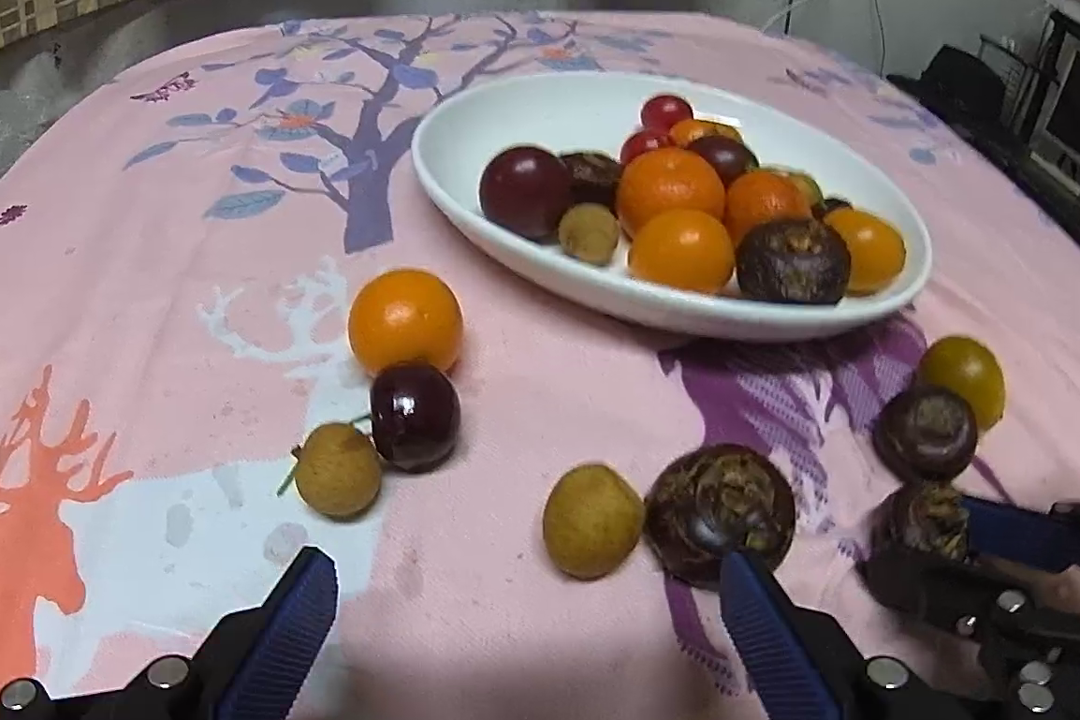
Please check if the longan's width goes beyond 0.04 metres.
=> No
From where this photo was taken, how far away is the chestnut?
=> 0.141 metres
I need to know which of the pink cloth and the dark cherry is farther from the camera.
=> The pink cloth
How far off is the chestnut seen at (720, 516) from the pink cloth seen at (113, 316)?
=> 0.245 metres
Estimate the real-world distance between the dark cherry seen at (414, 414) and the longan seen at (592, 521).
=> 0.055 metres
